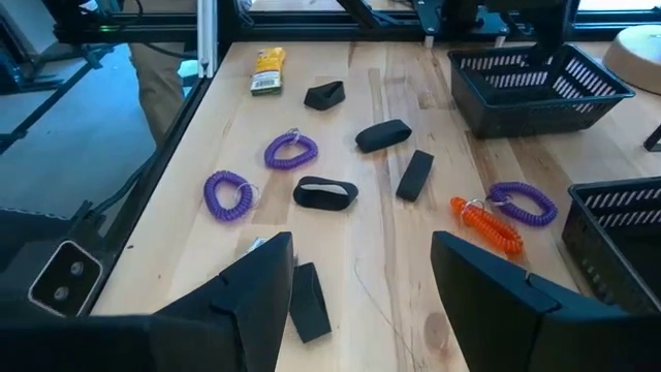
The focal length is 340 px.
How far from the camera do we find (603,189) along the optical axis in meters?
0.244

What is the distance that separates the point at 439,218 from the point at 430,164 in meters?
0.057

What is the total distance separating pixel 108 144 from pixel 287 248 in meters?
1.850

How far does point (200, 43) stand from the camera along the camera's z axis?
45.6cm

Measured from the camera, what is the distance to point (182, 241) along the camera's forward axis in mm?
281

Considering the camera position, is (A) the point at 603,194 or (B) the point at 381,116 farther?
(B) the point at 381,116

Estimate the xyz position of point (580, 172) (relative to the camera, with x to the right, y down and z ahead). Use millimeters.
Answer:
(241, -13, 329)

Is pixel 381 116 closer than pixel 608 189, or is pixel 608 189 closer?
pixel 608 189

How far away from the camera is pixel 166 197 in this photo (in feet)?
1.030

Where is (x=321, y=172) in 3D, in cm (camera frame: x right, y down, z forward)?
(-1.5, -1.3, 33.3)

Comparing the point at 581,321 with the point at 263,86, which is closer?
the point at 581,321

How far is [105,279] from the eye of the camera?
25.7cm

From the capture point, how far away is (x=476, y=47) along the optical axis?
1.652ft

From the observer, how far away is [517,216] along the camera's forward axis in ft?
0.946

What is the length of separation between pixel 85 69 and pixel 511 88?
2.511m

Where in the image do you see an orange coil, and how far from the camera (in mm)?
(485,224), 275 mm

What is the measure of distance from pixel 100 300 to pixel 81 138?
1.768 meters

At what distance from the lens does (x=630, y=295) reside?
0.205m
